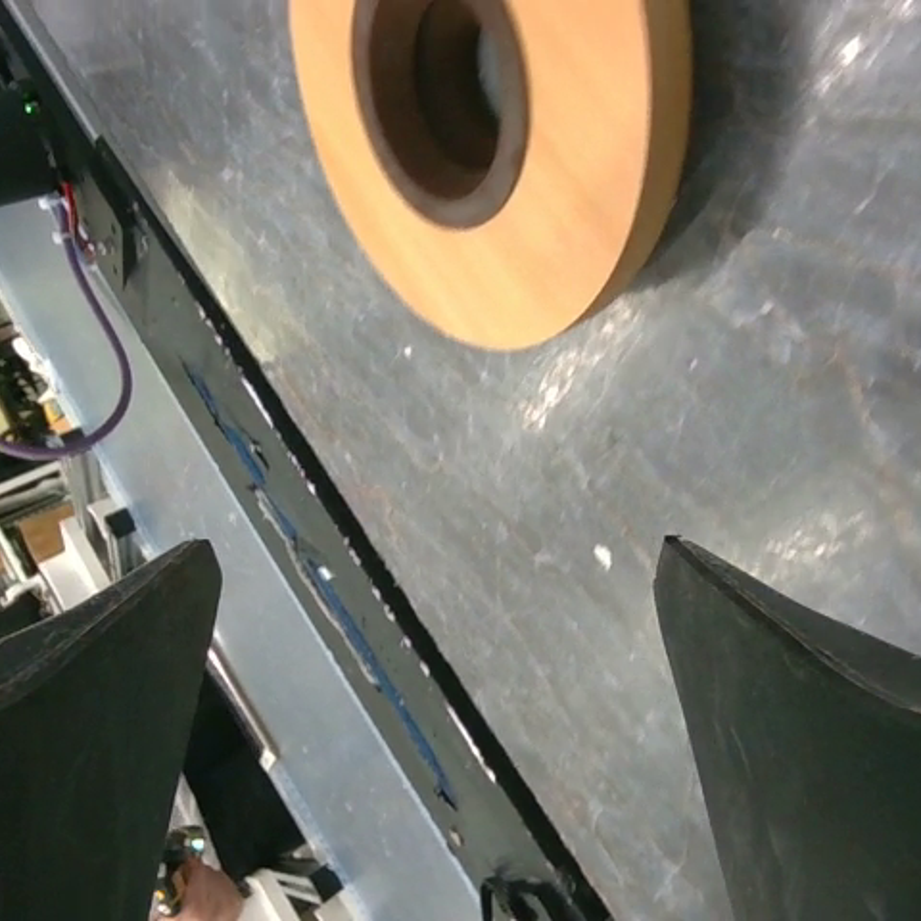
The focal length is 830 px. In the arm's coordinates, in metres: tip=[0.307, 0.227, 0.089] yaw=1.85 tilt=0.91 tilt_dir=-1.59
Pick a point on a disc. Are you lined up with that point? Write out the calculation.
Disc: at (547, 68)
Where the gripper would land, going straight down: (710, 401)
Offset right in the picture ≈ -0.032 m
Offset up in the picture ≈ 0.070 m
Picture right, in the arm's axes = (cos(yaw), sin(yaw)) = (cos(1.85), sin(1.85)) = (-0.276, 0.961)
Picture up, in the arm's axes = (-sin(yaw), cos(yaw)) = (-0.961, -0.276)
Move = offset right × picture right + offset up × picture up = -0.032 × (-0.276, 0.961) + 0.070 × (-0.961, -0.276) = (-0.058, -0.050) m
Target = tip + move = (0.307, 0.227) + (-0.058, -0.050) = (0.249, 0.177) m
Length of the move = √((-0.058)² + (-0.050)²) = 0.077 m
Lined up (within 0.02 m)? 0.077 ≥ 0.02, so no
